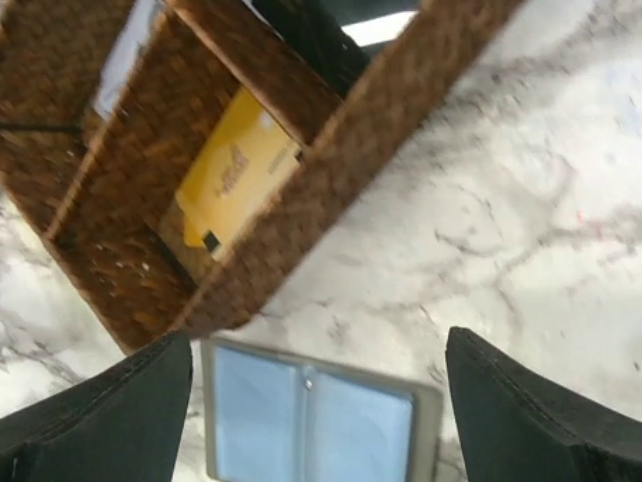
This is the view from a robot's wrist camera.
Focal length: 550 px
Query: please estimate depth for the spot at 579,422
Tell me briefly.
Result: Close to 7.9 cm.
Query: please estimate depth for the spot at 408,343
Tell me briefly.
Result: Close to 29.3 cm.
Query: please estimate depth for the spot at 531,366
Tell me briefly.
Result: Close to 26.1 cm.
